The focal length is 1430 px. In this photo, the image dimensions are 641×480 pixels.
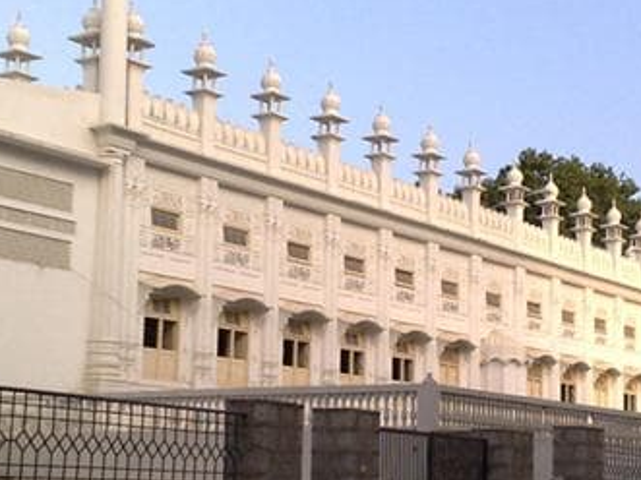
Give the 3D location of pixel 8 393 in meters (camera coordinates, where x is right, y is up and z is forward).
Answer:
(-2.48, -1.23, 11.54)

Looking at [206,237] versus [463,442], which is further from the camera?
[206,237]

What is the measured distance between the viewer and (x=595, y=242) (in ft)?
190

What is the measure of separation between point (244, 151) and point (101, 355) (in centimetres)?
649

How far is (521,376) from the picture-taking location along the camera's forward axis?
41978 mm

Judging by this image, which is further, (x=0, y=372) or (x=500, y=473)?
(x=0, y=372)

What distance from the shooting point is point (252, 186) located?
33.3 metres

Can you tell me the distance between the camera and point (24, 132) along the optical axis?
28.3m

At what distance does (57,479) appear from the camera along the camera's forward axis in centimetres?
1145

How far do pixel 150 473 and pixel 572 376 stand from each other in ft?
115

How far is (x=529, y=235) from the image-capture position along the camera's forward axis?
43459mm

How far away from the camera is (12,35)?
104 feet

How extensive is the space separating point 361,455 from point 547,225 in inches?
1204

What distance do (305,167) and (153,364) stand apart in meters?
6.73

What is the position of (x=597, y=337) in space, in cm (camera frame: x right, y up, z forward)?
(917, -323, 4684)

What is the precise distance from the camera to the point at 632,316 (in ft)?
162

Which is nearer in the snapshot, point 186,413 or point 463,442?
point 186,413

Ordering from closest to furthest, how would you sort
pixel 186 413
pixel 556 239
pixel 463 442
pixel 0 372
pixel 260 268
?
pixel 186 413
pixel 463 442
pixel 0 372
pixel 260 268
pixel 556 239

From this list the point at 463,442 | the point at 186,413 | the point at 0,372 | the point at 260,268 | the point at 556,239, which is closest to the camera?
the point at 186,413

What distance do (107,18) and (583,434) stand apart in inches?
611

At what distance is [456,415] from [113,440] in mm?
10451

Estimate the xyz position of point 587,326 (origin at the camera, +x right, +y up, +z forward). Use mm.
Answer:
(8736, -2813, 46281)

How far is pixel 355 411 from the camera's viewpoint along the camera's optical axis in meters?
15.4
